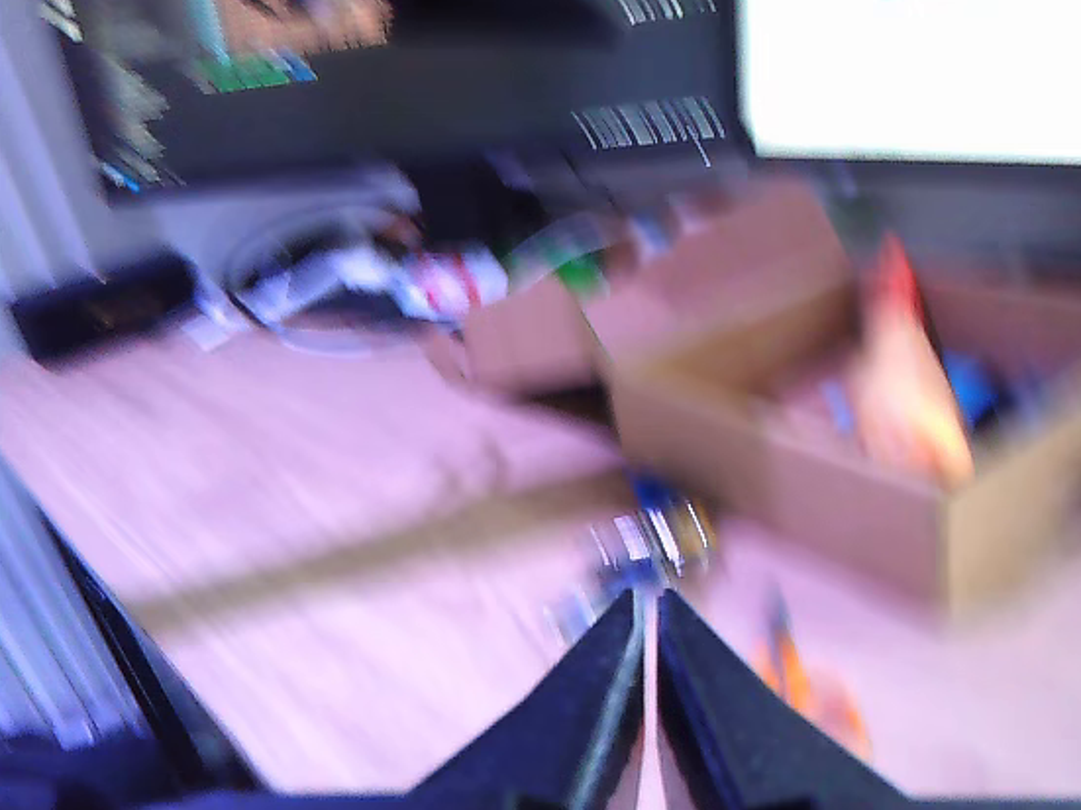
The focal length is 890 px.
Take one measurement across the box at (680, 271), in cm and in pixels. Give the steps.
Physical size: about 28.5 cm
Edges: (452, 378), (821, 205)
Apparent size = sqrt((821 - 452)^2 + (378 - 205)^2) = 408 px
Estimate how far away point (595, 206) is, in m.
0.975
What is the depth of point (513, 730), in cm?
8.9
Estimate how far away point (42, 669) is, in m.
1.225
